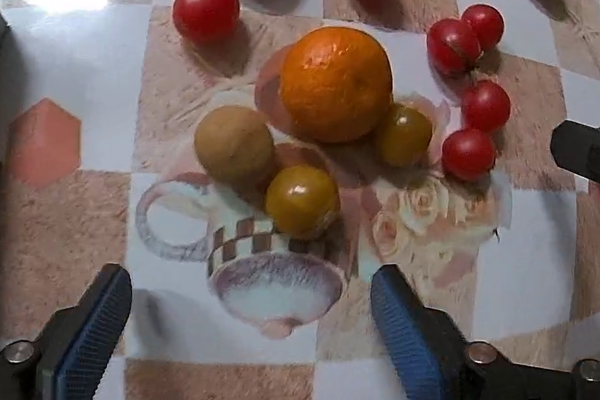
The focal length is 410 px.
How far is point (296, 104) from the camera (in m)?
0.120
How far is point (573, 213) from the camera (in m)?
0.150
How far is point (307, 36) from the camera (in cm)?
12.1
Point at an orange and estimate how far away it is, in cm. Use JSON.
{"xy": [336, 83], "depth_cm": 11.3}
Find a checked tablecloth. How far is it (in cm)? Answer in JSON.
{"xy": [85, 80], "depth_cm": 13.7}
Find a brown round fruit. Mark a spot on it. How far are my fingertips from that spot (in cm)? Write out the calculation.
Where the fingertips would meet: pixel (249, 268), depth ≈ 13.1 cm
Brown round fruit: pixel (235, 143), depth ≈ 11.8 cm
Forward = object depth - fingertip depth = 11.8 - 13.1 = -1.3 cm
Right of the fingertips ≈ -0.4 cm
Down from the fingertips ≈ -4.0 cm
Distance = √(forward² + right² + down²) = √((-1.3)² + (-0.4)² + (-4.0)²) = 4.2 cm
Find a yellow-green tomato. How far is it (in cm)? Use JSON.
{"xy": [406, 135], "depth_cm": 12.8}
